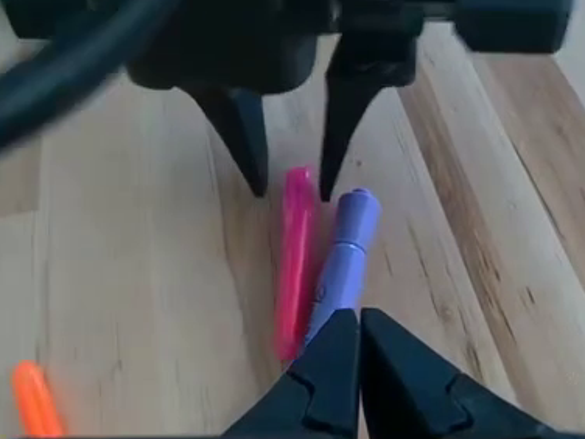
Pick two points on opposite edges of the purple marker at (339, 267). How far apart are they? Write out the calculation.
Physical size ≈ 1.6 cm
Edges: (326, 264), (363, 274)
Size in the image = √((363 − 326)² + (274 − 264)²) = 38 px
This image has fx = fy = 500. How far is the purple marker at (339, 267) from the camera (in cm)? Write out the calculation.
Depth = focal length × physical size ÷ size in the image = 500 × 1.6 ÷ 38 = 21.1 cm
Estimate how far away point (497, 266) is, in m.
0.214
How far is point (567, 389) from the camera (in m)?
0.190
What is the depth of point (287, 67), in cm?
11.7
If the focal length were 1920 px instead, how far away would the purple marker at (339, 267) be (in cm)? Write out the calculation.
Depth = focal length × physical size ÷ size in the image = 1920 × 1.6 ÷ 38 = 80.8 cm
